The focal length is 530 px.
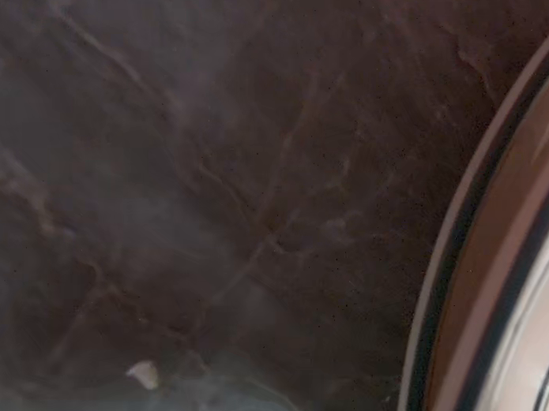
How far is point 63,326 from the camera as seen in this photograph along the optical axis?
0.10 m

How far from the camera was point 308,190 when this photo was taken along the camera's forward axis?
104 mm

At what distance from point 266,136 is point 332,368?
0.157ft

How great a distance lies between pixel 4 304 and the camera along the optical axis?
0.308 ft

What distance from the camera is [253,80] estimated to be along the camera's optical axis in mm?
97

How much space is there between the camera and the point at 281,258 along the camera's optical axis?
0.10 meters

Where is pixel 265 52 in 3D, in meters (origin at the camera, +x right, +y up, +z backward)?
(0.000, 0.024, -0.096)

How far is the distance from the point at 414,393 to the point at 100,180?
60 millimetres

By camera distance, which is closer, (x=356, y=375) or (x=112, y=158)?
(x=112, y=158)

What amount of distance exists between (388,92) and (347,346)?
0.165 feet

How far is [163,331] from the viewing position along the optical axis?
102mm

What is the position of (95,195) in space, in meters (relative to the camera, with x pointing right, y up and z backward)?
(-0.025, 0.001, -0.094)

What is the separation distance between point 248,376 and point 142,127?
0.05 meters

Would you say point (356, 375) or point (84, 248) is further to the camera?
point (356, 375)

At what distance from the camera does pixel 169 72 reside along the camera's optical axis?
9.3 cm

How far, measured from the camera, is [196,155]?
0.10m

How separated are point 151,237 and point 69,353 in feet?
0.07

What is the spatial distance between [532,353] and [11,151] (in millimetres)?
96

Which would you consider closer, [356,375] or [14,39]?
[14,39]

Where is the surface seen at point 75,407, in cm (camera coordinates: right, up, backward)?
(-3.0, -3.1, -10.0)

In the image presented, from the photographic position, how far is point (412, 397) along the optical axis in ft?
0.30
